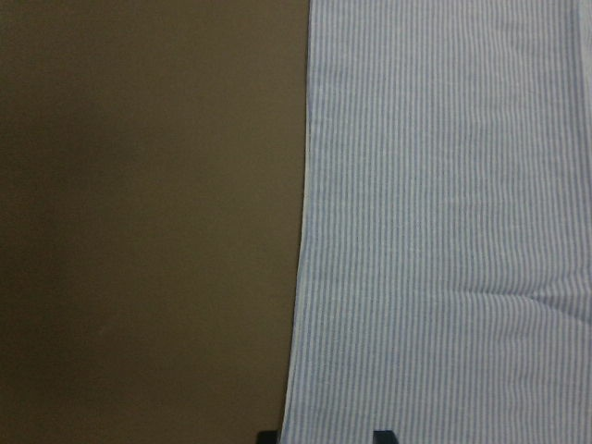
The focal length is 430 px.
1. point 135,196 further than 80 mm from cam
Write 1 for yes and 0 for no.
1
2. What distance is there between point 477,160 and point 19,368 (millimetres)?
~208 mm
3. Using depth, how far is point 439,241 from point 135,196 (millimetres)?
~131 mm
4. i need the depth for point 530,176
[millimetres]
~200 mm
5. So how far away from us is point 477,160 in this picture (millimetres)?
~197 mm
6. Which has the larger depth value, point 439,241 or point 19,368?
Point 439,241
